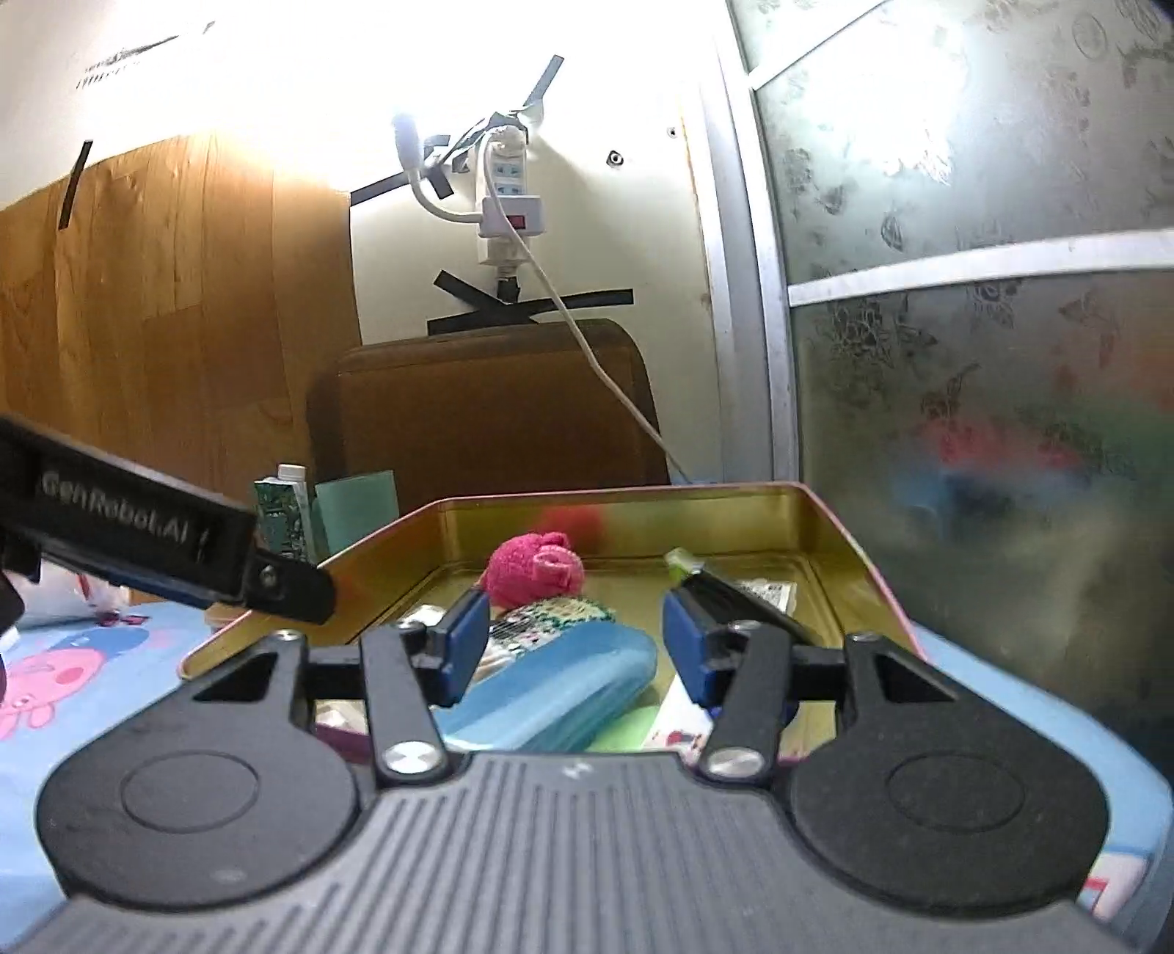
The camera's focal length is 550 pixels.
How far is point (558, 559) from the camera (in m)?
0.367
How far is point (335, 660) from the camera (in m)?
0.085
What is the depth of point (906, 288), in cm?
39.6
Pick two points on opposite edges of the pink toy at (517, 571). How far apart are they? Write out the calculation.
True size ~ 7.2 cm
Edges: (481, 579), (580, 559)
Size in the image = sqrt((580 - 481)**2 + (579 - 559)**2) = 101 px
